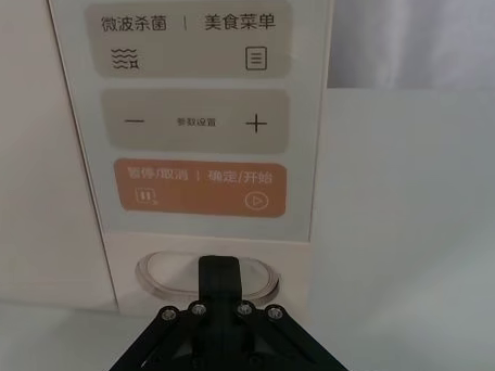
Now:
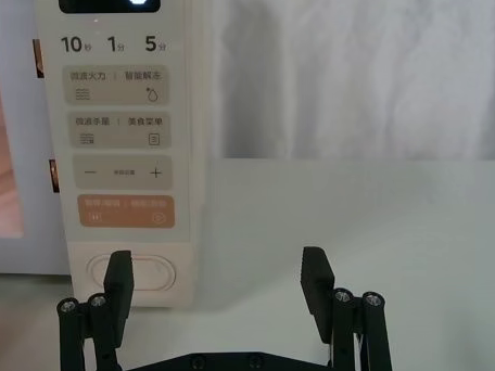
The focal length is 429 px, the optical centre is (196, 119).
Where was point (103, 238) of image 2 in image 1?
[160, 228]
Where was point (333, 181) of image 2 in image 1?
[475, 121]
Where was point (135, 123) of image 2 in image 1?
[218, 25]
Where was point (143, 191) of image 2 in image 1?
[231, 155]
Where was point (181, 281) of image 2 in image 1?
[288, 294]
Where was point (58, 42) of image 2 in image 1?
out of view
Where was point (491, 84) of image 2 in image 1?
out of view
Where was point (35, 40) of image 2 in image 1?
out of view
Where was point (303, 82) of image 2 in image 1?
out of view
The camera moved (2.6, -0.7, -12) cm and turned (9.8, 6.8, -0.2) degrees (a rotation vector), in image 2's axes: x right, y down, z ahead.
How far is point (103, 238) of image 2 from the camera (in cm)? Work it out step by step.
Same point in image 1: (160, 228)
Lens distortion: small
Without the rotation = (160, 228) rotated by (-9.8, -6.8, 0.2) degrees = (103, 313)
Disparity in y = 313 - 238 = 75 px
Pixels from centre = 313 - 119 = 194 px
Depth = (focal length * move down - pixels from centre * move ahead) / disparity = (429 * (-0.7) - 194 * (-12)) / 75 = (-300.3 - (-2328)) / 75 = 2027.7 / 75 = 27.0 cm
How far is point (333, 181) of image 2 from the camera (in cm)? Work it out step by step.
Same point in image 1: (475, 121)
Lens distortion: small
Without the rotation = (475, 121) rotated by (-9.8, -6.8, 0.2) degrees = (411, 193)
Disparity in x = 411 - 333 = 78 px
Pixels from centre = 411 - 196 = 215 px
Depth = (focal length * move right - pixels from centre * move ahead) / disparity = (429 * 2.6 - 215 * (-12)) / 78 = (1115.4 - (-2580)) / 78 = 3695.4 / 78 = 47.4 cm
